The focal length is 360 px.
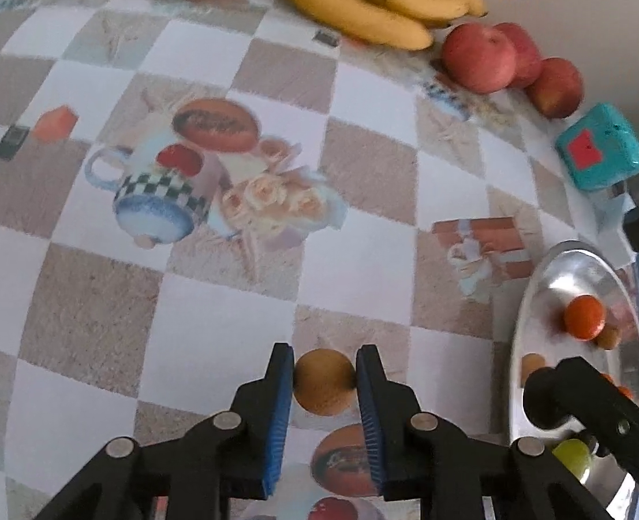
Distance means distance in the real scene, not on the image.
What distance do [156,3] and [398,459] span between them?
325 millimetres

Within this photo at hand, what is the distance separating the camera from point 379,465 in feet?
0.23

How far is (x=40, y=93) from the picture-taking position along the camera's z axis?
15.8 centimetres

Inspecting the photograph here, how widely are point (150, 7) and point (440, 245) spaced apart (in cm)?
28.5

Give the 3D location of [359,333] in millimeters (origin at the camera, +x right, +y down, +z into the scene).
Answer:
(21, 38, 181)

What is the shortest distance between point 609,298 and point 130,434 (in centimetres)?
37.8

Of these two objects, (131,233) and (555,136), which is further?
(555,136)

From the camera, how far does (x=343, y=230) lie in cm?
19.7

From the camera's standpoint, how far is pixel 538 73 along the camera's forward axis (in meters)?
0.31

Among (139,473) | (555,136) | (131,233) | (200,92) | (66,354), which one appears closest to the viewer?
(139,473)

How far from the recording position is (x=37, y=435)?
110 mm

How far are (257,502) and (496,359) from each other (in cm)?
16.7

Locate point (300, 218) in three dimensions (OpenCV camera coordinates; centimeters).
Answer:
(-1.0, -2.2, 19.1)

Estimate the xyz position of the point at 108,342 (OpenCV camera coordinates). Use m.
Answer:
(-0.097, 0.038, 0.139)

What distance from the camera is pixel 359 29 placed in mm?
250

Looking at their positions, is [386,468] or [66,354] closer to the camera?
[386,468]

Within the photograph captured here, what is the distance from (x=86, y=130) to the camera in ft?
0.54

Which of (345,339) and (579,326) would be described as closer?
(345,339)

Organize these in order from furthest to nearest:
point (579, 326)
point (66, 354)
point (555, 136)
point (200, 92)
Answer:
point (555, 136)
point (579, 326)
point (200, 92)
point (66, 354)

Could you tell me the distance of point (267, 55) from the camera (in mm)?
222

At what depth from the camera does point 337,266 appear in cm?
18.9

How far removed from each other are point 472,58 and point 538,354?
0.825 ft

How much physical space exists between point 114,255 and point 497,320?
0.23m
